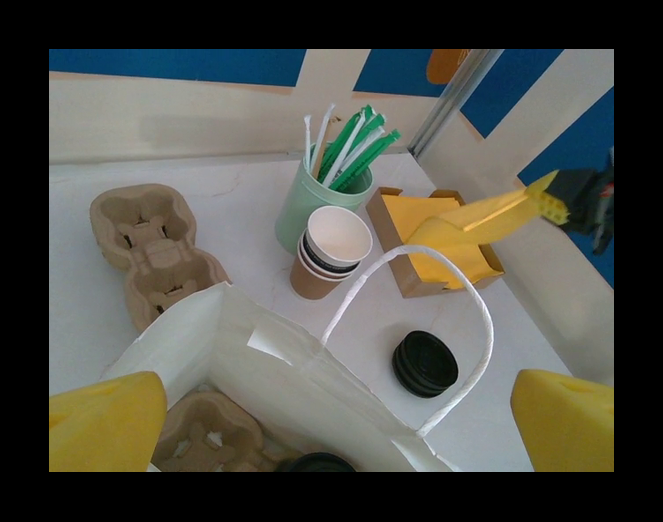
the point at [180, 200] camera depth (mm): 447
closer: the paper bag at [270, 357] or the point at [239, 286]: paper bag at [270, 357]
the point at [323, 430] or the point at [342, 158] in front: point at [323, 430]
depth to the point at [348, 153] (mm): 497
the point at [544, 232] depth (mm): 704
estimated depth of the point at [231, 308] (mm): 221
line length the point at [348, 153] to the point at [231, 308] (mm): 343
